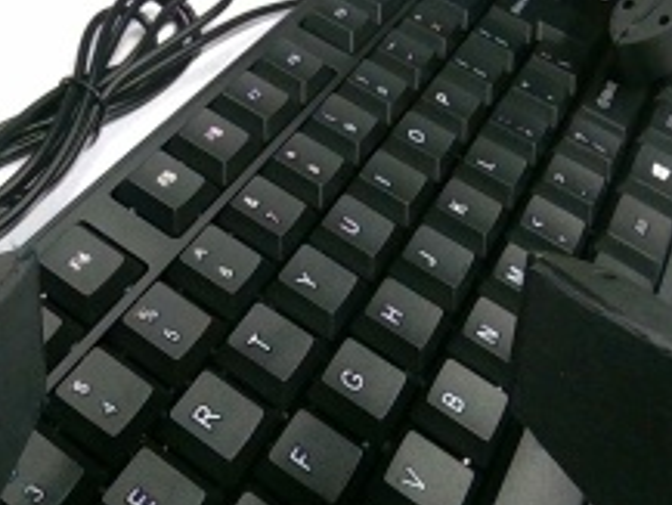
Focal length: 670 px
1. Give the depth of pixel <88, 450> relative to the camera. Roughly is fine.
I'd estimate 0.12 m.
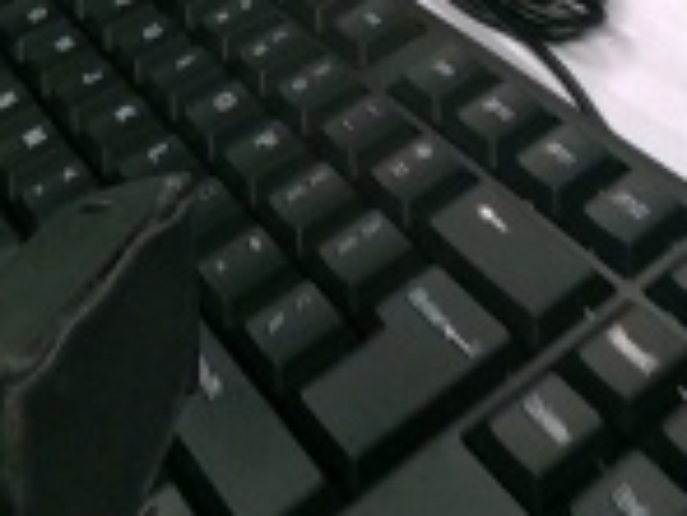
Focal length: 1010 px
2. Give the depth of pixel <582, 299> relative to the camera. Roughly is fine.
I'd estimate 0.17 m.
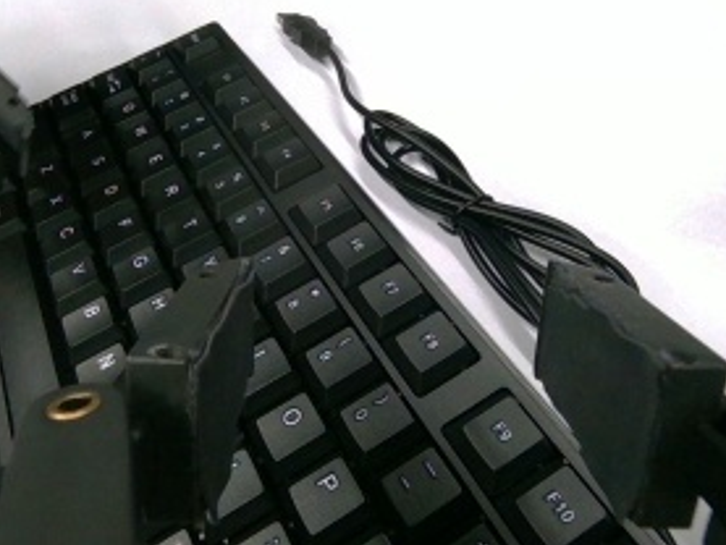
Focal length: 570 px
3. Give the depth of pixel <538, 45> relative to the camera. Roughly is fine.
I'd estimate 0.25 m.
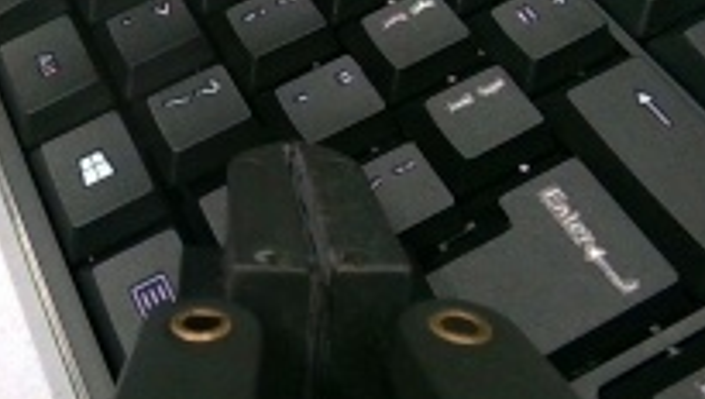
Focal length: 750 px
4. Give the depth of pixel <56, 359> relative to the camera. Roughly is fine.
I'd estimate 0.12 m.
